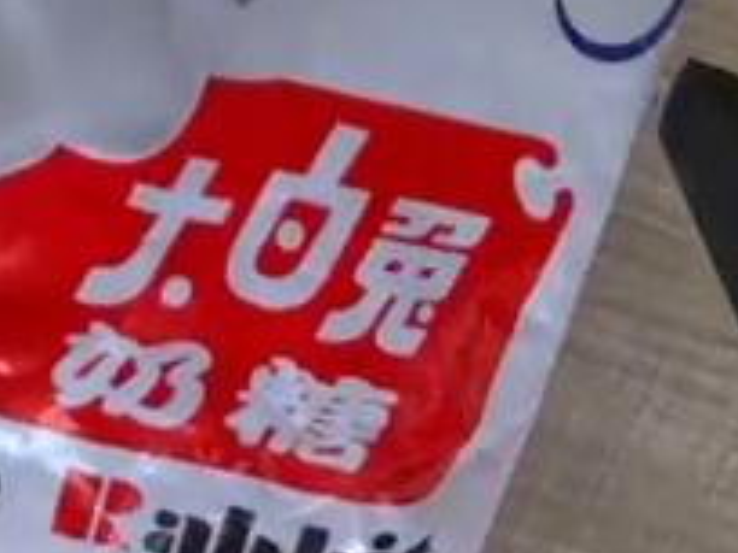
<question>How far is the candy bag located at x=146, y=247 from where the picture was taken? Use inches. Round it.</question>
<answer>5 inches</answer>
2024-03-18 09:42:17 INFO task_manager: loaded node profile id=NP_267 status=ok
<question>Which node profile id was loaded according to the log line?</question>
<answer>NP_267</answer>
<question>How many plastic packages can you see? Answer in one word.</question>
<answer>One</answer>
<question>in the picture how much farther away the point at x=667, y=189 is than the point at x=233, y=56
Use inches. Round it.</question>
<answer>2 inches</answer>
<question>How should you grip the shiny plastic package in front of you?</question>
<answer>Pinch it gently by a loose edge so you don't tear the packaging or crush what may be inside.</answer>
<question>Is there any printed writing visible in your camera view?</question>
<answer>Yes, there is.</answer>
